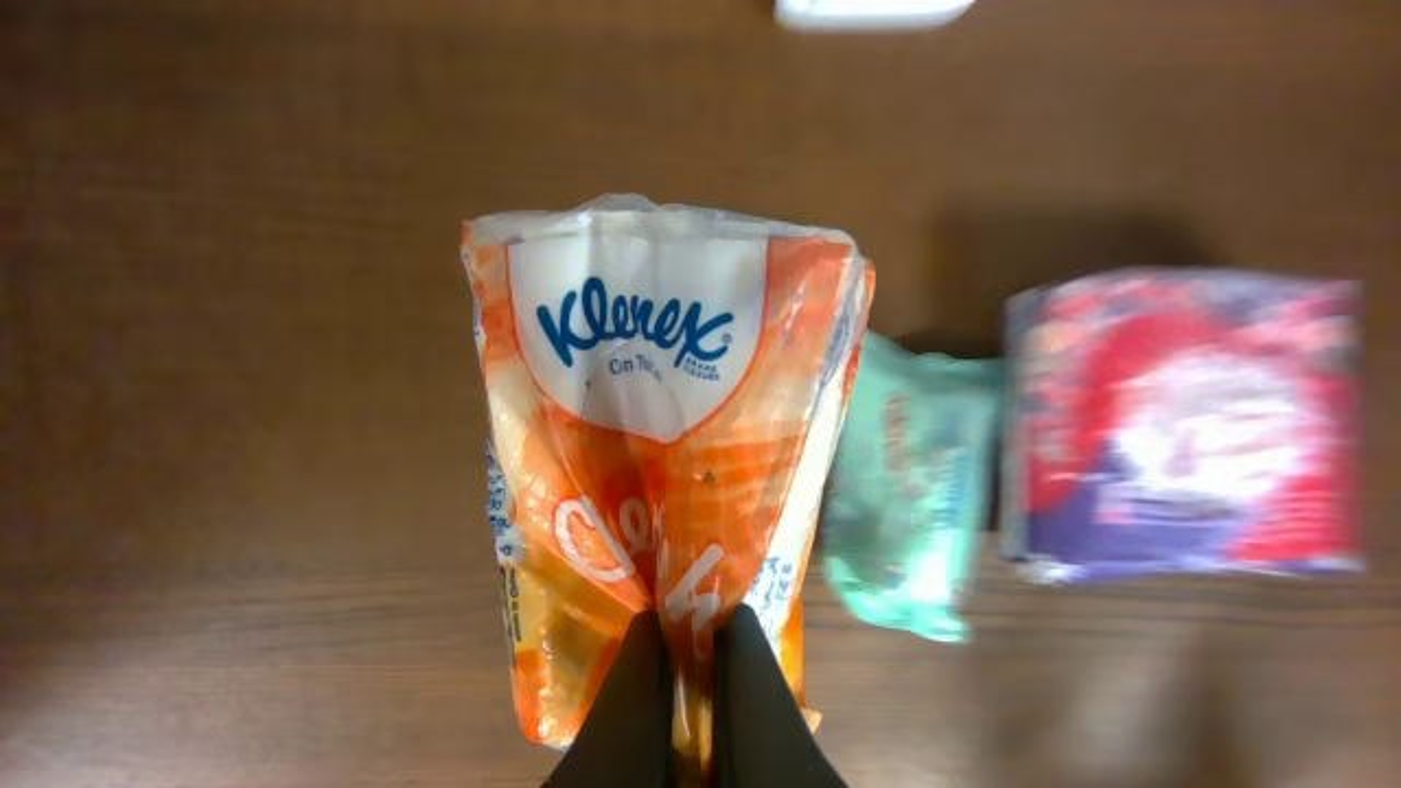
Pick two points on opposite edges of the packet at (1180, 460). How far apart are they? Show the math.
Physical size ≈ 12.0 cm
Opposite edges: (1177, 269), (1182, 569)
Size in the image = √((1182 - 1177)² + (569 - 269)²) = 300 px
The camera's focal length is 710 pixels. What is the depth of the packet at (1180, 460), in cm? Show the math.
Distance from the camera = focal length · physical size / size in the image = 710 · 12.0 / 300 = 28.4 cm
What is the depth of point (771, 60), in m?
0.317
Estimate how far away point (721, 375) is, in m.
0.088
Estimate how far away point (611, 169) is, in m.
0.313
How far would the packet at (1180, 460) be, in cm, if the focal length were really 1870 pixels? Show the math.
Distance from the camera = focal length · physical size / size in the image = 1870 · 12.0 / 300 = 74.8 cm
